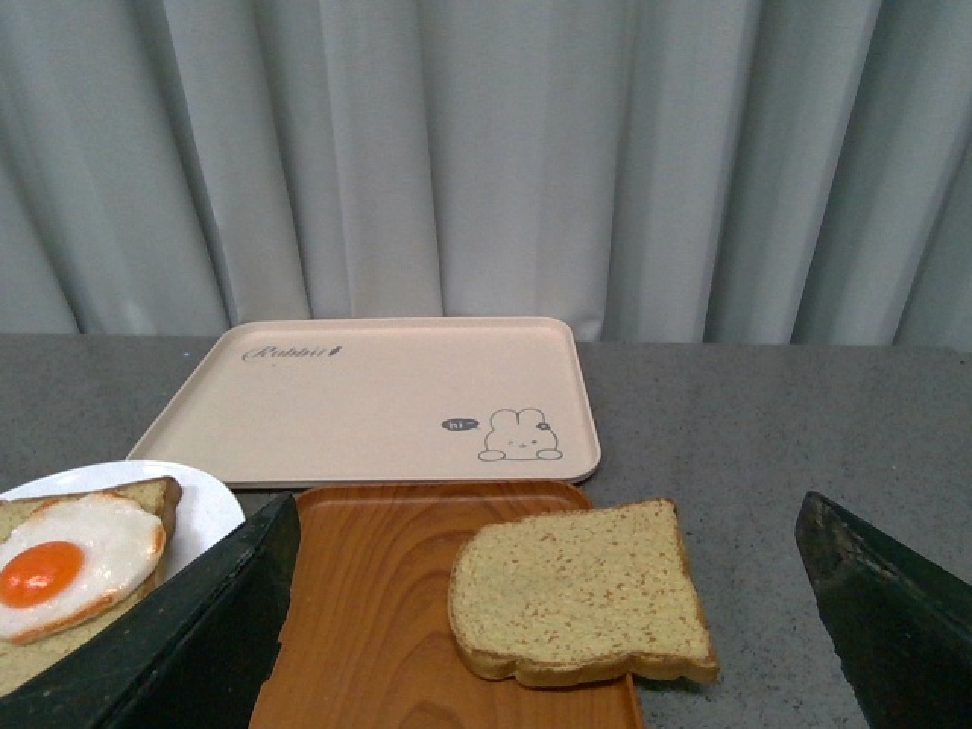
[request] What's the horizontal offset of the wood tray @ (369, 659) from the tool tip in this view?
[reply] 74 mm left
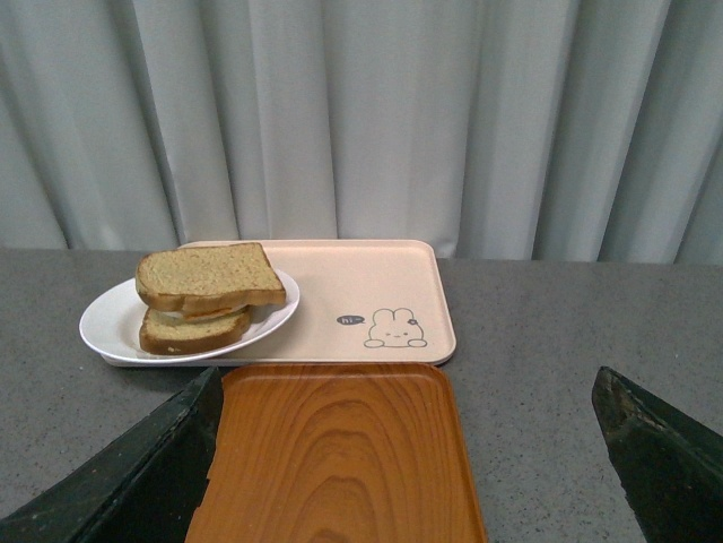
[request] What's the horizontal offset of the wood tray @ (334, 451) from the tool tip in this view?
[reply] 31 mm left
